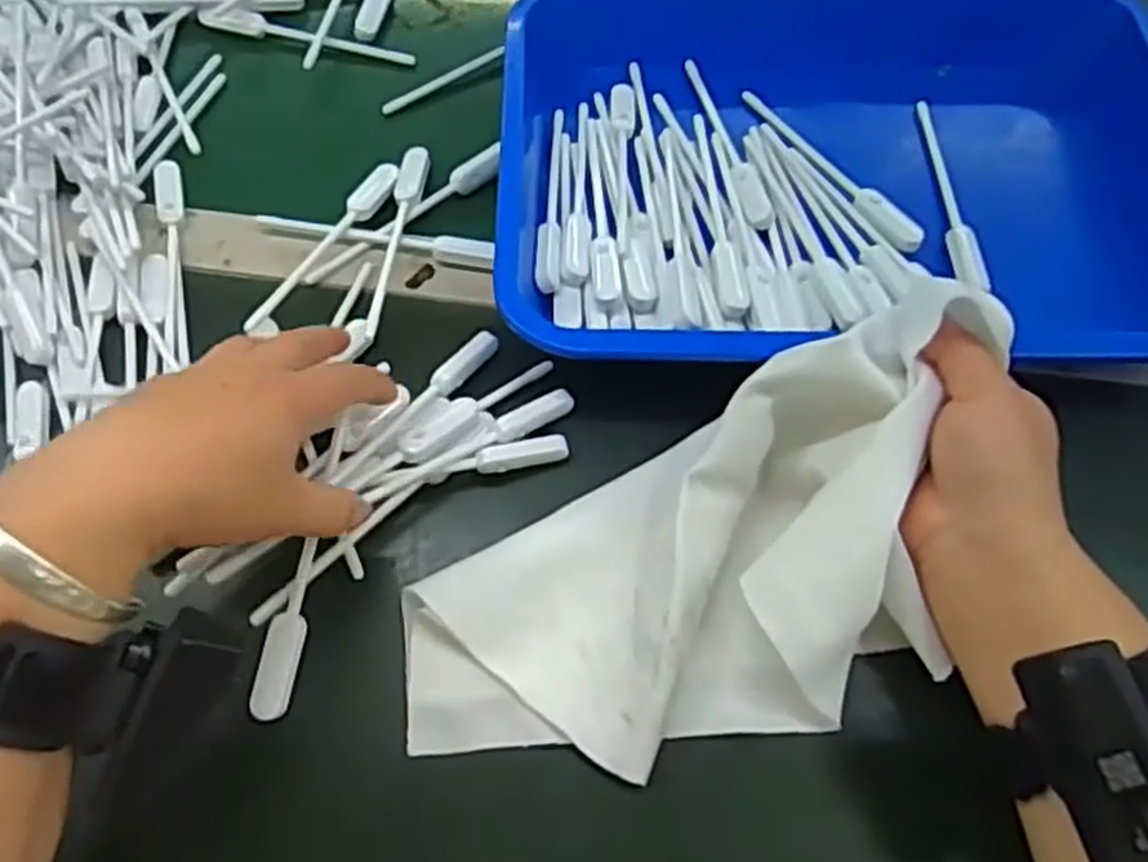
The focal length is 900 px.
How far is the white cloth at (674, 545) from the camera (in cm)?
36.7
